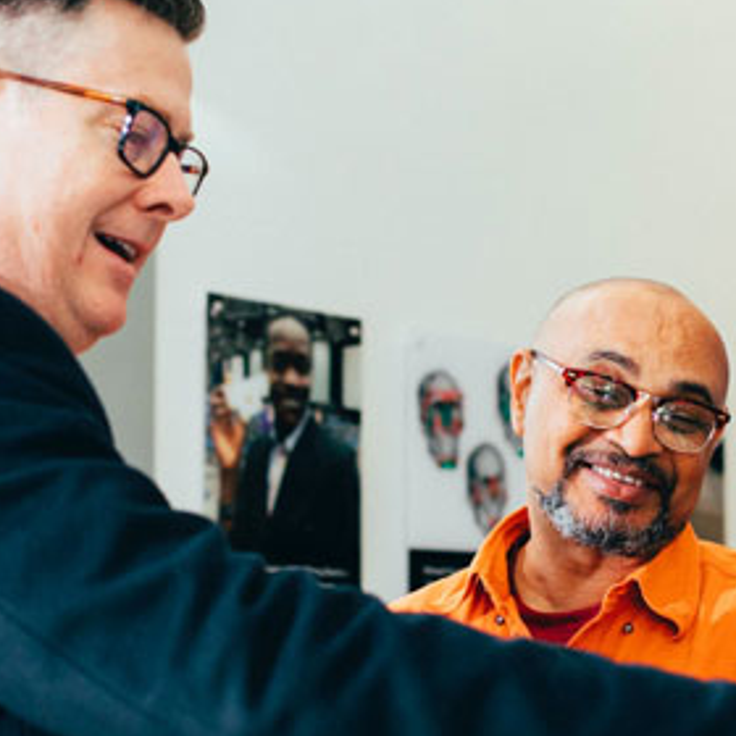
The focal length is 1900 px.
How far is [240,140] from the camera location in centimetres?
377

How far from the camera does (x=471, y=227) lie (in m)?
4.16

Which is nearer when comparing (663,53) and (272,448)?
(272,448)

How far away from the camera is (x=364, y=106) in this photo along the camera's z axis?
13.1 feet

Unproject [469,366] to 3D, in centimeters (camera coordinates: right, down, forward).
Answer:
(22, 0, 407)

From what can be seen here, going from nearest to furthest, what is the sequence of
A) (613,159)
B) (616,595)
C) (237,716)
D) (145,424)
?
(237,716)
(616,595)
(145,424)
(613,159)

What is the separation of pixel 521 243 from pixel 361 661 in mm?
3290

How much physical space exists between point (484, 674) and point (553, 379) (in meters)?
1.34

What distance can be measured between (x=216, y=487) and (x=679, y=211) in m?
1.54

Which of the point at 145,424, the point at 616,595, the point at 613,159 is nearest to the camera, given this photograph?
the point at 616,595

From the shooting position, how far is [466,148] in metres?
4.18

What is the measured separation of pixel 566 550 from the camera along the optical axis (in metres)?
2.27

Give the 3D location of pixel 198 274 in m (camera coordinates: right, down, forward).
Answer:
(-0.32, -0.18, 3.64)

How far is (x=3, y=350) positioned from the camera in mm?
1076

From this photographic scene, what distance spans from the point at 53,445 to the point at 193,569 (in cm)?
11

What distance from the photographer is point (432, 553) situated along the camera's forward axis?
3958mm

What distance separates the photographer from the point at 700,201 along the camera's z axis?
183 inches

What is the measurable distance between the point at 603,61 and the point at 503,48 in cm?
32

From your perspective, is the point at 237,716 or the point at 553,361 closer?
the point at 237,716

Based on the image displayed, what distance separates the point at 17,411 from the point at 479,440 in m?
3.06

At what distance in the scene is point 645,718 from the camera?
1.00 m

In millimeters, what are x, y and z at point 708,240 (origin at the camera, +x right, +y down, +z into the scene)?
(819, -305, 4642)

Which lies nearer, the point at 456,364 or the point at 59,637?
the point at 59,637
